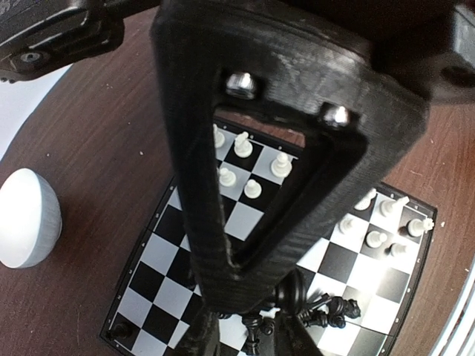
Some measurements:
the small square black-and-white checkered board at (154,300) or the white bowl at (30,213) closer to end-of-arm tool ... The small square black-and-white checkered board
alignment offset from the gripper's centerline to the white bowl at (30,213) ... Left: 233 mm, down: 24 mm
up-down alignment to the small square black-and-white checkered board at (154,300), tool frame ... Down: 104 mm
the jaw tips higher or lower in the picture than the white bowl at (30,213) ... Lower
